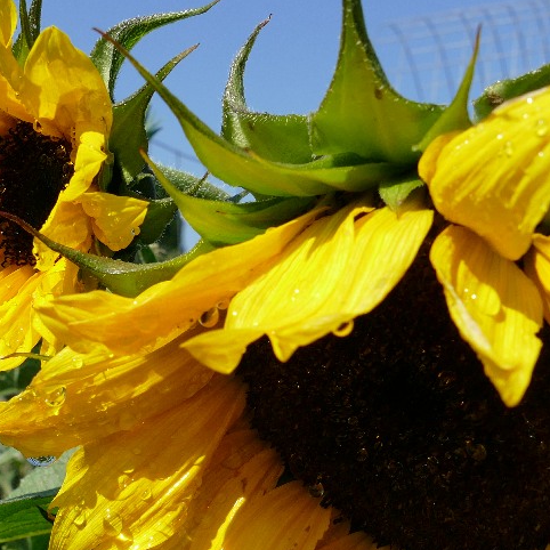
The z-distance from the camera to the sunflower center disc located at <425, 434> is 34 centimeters.
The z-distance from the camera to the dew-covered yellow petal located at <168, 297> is 30 centimeters.
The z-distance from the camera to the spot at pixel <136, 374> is 34 centimeters.
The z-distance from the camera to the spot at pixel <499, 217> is 28 centimeters.
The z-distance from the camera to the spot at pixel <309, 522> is 36 centimeters.
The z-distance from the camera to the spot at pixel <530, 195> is 28 centimeters.
